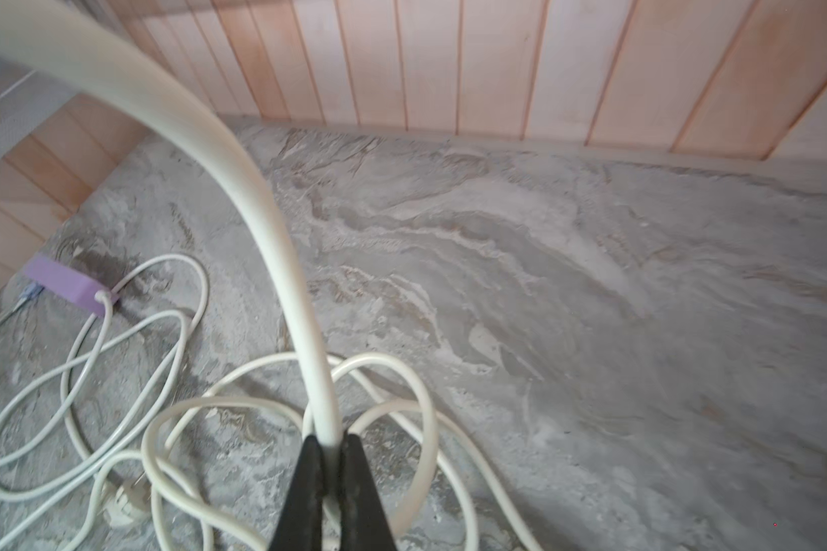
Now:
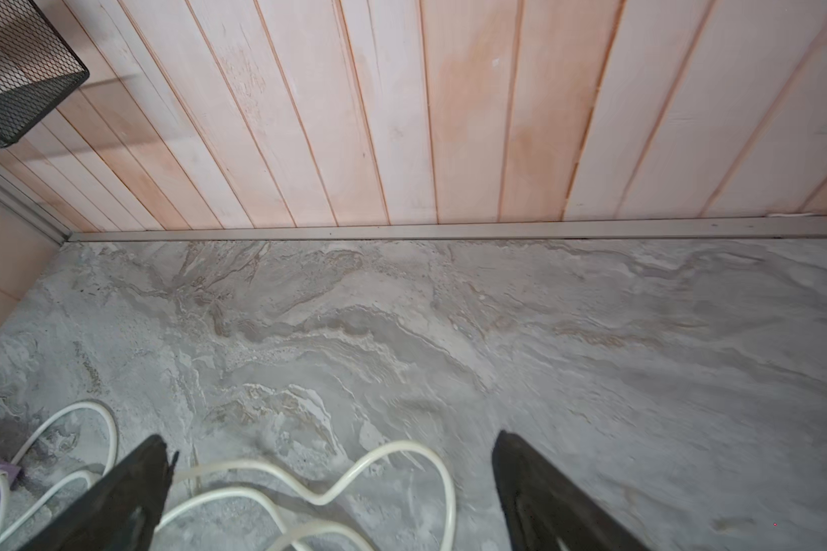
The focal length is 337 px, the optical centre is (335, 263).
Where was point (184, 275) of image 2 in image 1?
[282, 158]
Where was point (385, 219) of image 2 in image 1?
[520, 131]
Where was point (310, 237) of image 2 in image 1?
[426, 139]
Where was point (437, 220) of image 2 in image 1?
[586, 140]
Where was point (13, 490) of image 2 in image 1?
[113, 312]
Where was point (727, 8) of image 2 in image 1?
out of view
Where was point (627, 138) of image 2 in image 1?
out of view
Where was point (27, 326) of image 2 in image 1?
[127, 183]
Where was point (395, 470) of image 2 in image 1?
[509, 376]
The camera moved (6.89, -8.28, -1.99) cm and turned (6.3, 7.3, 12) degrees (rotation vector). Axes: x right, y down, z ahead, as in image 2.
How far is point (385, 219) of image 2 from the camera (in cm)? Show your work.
Match in image 1: (520, 131)
Lens distortion: small, but non-square pixels can throw off triangulation
Depth ~ 46.9 cm
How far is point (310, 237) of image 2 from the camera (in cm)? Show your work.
Match in image 1: (426, 139)
Lens distortion: small, but non-square pixels can throw off triangulation
Depth ~ 48.7 cm
